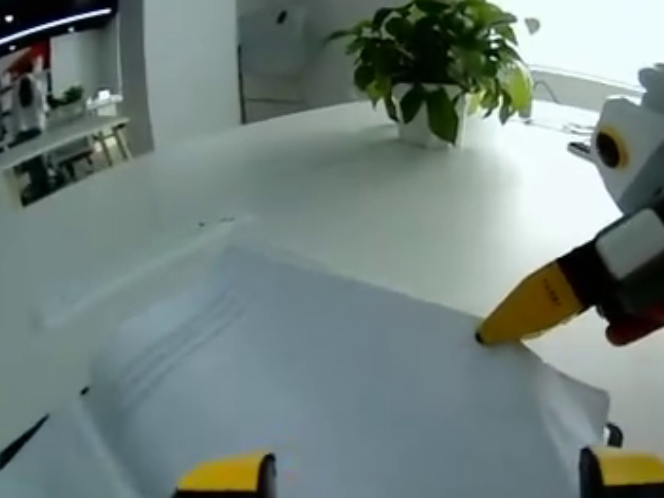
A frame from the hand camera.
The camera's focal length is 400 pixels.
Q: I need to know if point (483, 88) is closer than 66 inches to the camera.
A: Yep
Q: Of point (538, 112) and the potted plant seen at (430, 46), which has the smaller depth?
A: The potted plant seen at (430, 46)
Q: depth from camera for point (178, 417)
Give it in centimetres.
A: Roughly 21.1 centimetres
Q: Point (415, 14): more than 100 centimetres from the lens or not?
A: Nope
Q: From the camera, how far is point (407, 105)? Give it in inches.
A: Roughly 26.3 inches
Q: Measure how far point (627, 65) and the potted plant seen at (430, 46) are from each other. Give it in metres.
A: Roughly 1.767 metres
